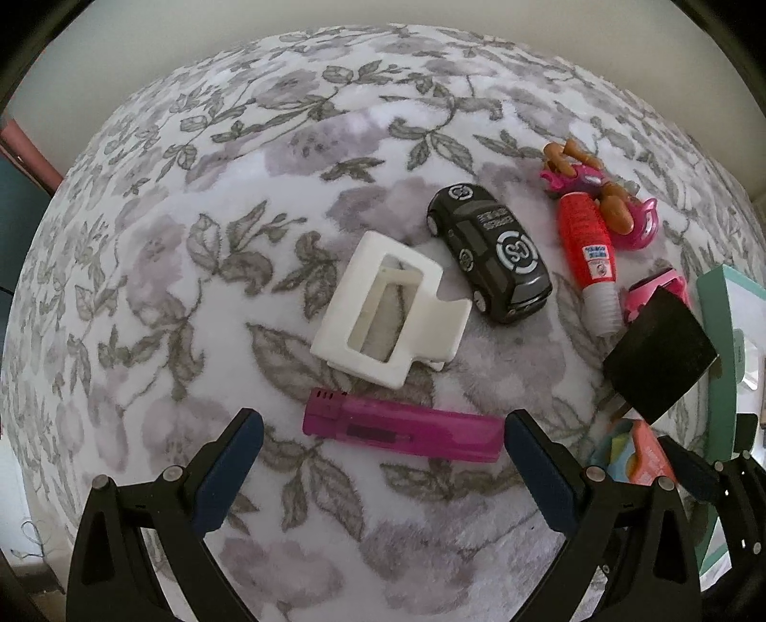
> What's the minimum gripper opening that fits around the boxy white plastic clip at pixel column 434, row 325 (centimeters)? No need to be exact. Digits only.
5
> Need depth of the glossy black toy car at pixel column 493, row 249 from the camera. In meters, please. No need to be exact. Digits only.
0.10
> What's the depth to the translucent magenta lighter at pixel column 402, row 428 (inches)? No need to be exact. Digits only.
4
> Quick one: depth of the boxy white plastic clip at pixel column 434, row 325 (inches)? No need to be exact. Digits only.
4
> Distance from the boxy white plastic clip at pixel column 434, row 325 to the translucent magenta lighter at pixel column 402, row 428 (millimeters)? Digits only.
41
